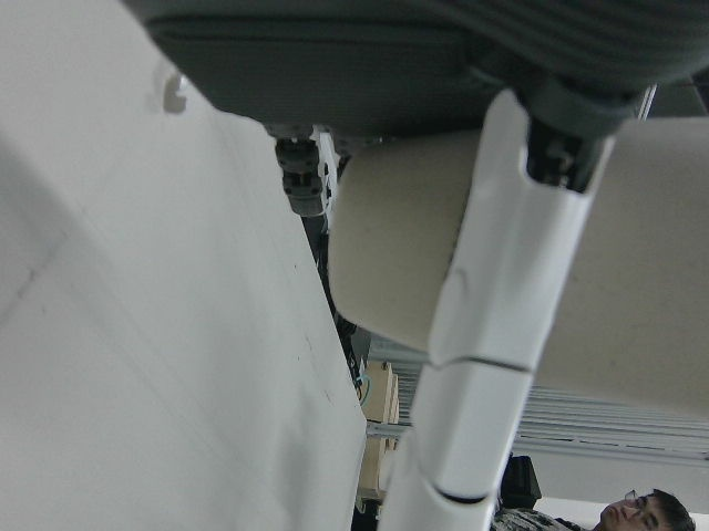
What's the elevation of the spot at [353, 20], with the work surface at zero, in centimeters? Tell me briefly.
The spot at [353, 20] is 24.9 centimeters above the work surface.
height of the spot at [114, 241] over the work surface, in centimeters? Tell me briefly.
The spot at [114, 241] is 0.0 centimeters above the work surface.
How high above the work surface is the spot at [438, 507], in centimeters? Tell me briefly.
Measured up from the work surface, the spot at [438, 507] is at 26.2 centimeters.
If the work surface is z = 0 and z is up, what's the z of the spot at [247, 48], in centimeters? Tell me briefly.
Measured up from the work surface, the spot at [247, 48] is at 23.2 centimeters.
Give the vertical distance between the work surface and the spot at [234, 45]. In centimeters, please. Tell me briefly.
Measured up from the work surface, the spot at [234, 45] is at 23.0 centimeters.
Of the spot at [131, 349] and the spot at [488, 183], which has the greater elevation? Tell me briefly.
The one that's higher is the spot at [488, 183].
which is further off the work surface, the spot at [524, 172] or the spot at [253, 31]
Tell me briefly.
The one that's higher is the spot at [524, 172].
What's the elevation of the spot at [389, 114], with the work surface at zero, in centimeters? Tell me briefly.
The spot at [389, 114] is 25.1 centimeters above the work surface.
